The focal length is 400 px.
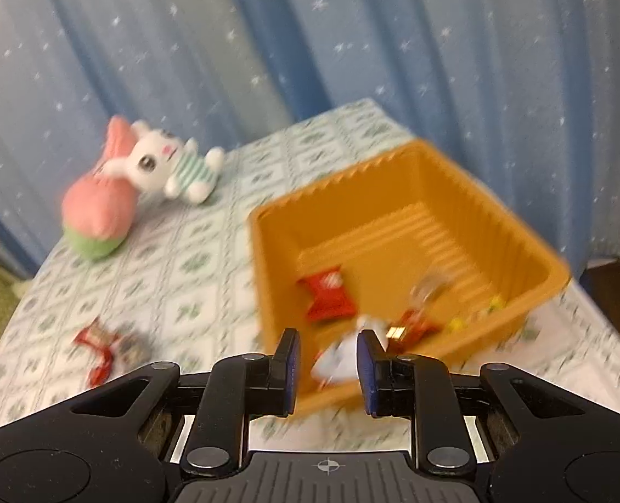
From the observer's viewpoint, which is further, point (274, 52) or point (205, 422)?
point (274, 52)

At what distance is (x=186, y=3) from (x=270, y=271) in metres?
0.621

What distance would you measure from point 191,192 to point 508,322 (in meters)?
0.534

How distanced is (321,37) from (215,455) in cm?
83.6

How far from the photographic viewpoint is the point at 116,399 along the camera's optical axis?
3.04 inches

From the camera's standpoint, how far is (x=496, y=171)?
2.909 feet

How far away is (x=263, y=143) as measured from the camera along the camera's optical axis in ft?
2.569

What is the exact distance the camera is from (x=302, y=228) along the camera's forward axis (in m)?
0.451

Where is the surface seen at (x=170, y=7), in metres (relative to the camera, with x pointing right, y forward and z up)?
(-0.307, 0.738, 0.521)

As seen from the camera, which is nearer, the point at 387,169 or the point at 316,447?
the point at 316,447

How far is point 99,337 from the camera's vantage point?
43.9cm

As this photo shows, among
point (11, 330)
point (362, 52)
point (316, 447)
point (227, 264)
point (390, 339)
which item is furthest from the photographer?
point (362, 52)

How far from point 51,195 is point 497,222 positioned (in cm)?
124.2

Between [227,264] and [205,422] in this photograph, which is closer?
[205,422]

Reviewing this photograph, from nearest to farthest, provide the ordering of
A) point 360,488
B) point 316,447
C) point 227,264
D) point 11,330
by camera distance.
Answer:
1. point 360,488
2. point 316,447
3. point 227,264
4. point 11,330

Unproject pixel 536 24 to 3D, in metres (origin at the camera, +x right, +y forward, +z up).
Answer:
(0.430, 0.611, 0.434)

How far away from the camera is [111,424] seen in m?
0.063

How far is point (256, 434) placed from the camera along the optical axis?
30.3cm

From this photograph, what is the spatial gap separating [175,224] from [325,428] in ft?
1.525

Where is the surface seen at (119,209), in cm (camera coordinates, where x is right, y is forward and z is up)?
(-31.3, 62.4, 6.7)

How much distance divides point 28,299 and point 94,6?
2.094 feet

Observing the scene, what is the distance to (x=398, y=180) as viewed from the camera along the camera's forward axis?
44.1 cm

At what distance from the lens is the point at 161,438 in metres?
0.073
